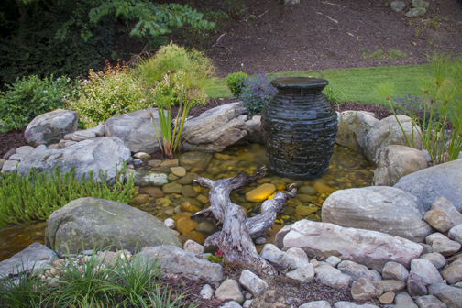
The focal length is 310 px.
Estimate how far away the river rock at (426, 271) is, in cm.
210.5
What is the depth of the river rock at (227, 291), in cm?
197.7
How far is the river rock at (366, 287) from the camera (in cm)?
196.0
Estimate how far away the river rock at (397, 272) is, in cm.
214.1
